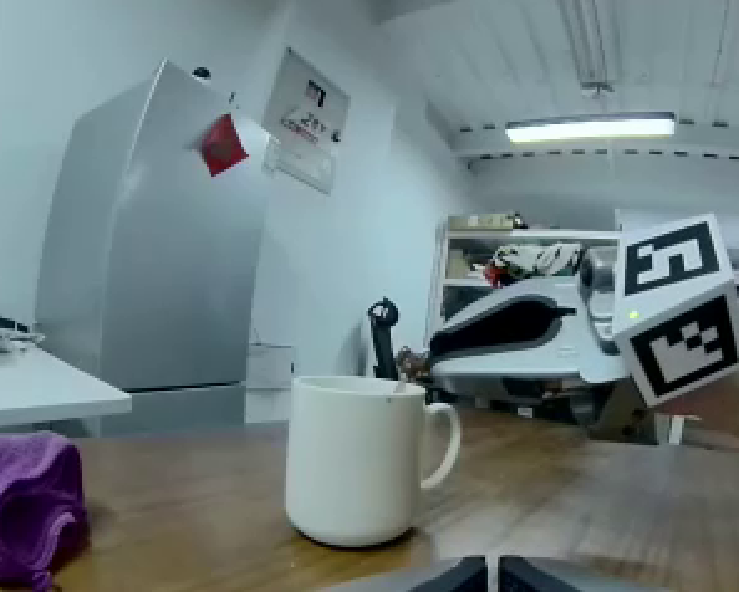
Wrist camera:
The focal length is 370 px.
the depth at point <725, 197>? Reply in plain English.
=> From the viewpoint of this photo, point <725, 197> is 207 cm away.
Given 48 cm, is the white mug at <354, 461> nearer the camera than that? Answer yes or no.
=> Yes.
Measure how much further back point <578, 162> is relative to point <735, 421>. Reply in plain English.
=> The difference in camera distance, point <578, 162> minus point <735, 421>, is 280 cm.
